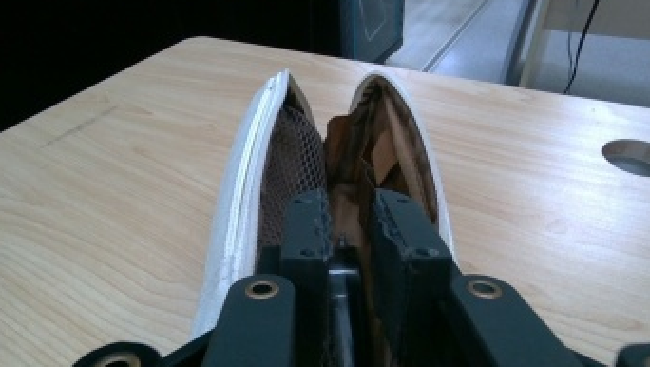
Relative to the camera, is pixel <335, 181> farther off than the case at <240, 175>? Yes
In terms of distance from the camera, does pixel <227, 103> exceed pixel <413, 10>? No
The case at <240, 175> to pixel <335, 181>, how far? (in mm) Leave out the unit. 133
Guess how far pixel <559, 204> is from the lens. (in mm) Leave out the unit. 287
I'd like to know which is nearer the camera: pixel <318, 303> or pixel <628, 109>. pixel <318, 303>
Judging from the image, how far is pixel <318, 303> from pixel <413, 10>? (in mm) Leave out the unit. 2812
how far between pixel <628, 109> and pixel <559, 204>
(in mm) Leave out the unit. 160
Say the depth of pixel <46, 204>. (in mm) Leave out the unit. 324
